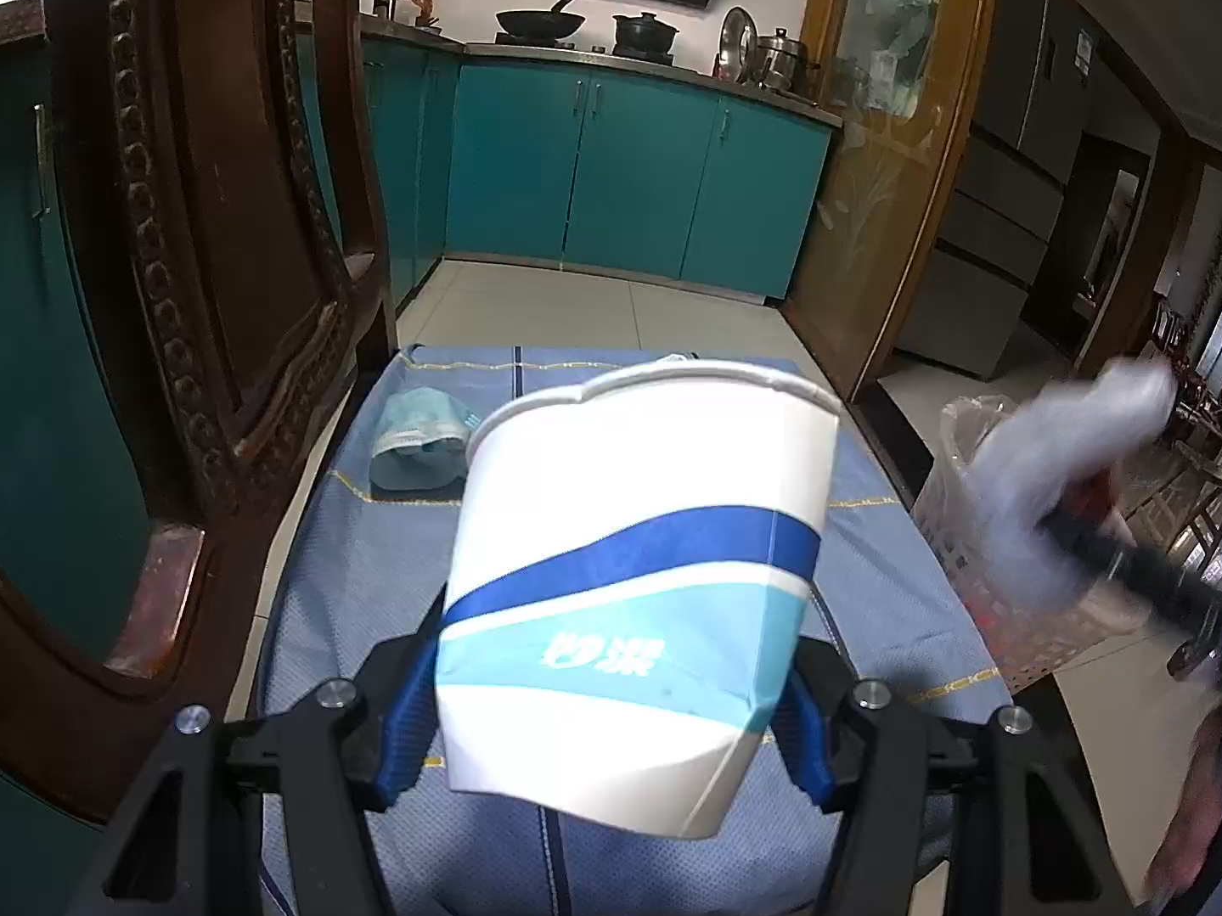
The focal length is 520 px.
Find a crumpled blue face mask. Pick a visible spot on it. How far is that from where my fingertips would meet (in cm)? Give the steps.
Where the fingertips would meet: at (600, 598), depth ≈ 13.1 cm
Crumpled blue face mask: at (419, 442), depth ≈ 28.4 cm
Forward = object depth − fingertip depth = 28.4 − 13.1 = 15.3 cm
Right of the fingertips ≈ -10.3 cm
Down from the fingertips ≈ -4.6 cm
Straight-line distance = √(forward² + right² + down²) = √(15.3² + (-10.3)² + (-4.6)²) = 19.0 cm
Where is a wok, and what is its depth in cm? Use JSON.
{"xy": [540, 22], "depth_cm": 130.0}
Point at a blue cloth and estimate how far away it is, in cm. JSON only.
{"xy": [351, 578], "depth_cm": 24.7}
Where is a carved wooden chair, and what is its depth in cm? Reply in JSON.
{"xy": [223, 272], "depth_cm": 15.6}
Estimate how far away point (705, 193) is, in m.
1.587
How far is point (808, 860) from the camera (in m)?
0.166
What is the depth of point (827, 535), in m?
0.319
